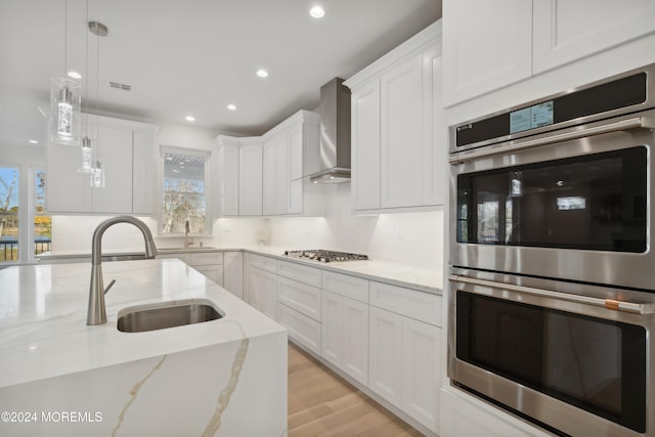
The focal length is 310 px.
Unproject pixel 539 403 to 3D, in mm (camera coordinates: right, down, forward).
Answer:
(846, 738, 1238)

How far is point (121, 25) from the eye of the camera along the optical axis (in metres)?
2.42

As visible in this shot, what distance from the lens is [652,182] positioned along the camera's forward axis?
3.17 ft

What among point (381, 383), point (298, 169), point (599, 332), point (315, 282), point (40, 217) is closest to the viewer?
point (599, 332)

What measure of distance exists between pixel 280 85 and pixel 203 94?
999mm

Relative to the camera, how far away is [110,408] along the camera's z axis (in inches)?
30.8

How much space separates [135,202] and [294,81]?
8.99 ft

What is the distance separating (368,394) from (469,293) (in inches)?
51.2

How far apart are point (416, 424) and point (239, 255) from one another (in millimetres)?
3412

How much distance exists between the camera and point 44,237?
21.0ft

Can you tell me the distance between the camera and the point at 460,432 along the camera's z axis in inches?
60.5

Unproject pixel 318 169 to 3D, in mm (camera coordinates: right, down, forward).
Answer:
(-107, -603, 3816)

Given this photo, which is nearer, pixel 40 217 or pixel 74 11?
pixel 74 11

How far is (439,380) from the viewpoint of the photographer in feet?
5.65

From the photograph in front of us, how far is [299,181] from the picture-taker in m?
3.81

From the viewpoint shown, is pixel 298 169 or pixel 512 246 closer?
pixel 512 246

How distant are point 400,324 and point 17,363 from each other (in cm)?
176

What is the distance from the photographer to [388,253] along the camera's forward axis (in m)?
2.96

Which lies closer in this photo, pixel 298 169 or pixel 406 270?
pixel 406 270

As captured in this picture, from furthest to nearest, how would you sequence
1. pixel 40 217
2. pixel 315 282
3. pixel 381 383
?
pixel 40 217
pixel 315 282
pixel 381 383

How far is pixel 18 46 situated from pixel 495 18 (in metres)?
3.72

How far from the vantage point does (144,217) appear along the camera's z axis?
460 cm

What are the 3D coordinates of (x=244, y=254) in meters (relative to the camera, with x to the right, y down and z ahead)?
(-1.26, 0.54, 4.69)
